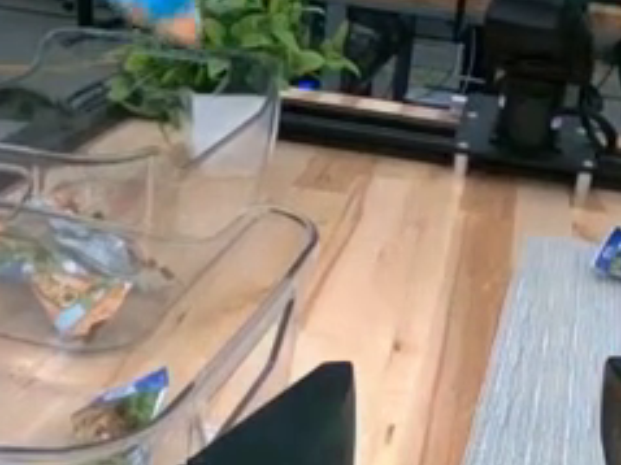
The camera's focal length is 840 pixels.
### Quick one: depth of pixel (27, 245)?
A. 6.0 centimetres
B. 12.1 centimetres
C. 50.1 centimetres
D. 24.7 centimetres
C

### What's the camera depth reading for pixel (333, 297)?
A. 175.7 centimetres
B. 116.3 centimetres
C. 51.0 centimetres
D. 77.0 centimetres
C

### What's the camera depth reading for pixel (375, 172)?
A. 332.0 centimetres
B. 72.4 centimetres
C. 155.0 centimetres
B

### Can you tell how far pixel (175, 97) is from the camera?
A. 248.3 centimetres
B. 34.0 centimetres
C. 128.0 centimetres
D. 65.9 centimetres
D

